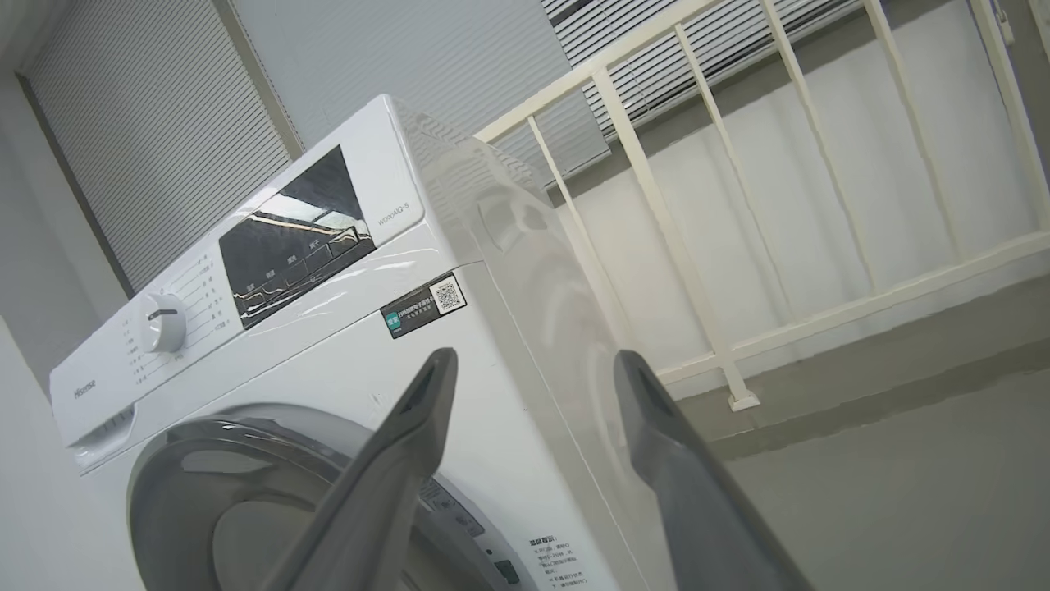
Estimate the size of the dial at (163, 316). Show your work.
Physical size ≈ 5.0 cm
Edges: (163, 294), (163, 352)
Size in pixels = 352 − 294 = 58 px
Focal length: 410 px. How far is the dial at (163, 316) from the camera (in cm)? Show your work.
Distance from the camera = focal length × physical size / size in pixels = 410 × 5.0 / 58 = 35.3 cm
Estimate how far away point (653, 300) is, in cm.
110.5
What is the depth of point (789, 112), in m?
0.94
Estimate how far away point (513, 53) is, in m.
0.94
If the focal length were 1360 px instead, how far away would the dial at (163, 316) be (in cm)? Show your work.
Distance from the camera = focal length × physical size / size in pixels = 1360 × 5.0 / 58 = 117.2 cm
